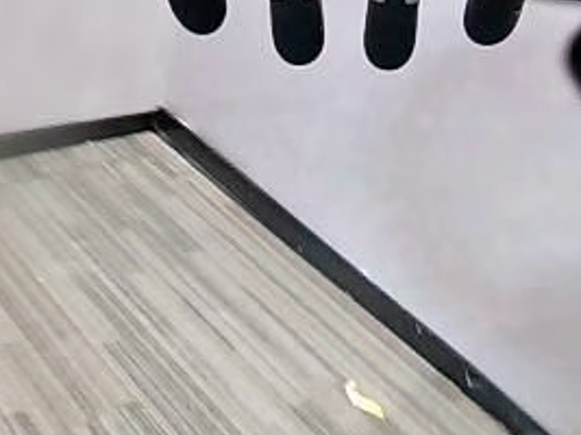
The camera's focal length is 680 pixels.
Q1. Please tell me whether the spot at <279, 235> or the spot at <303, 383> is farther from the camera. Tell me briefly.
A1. The spot at <279, 235>.

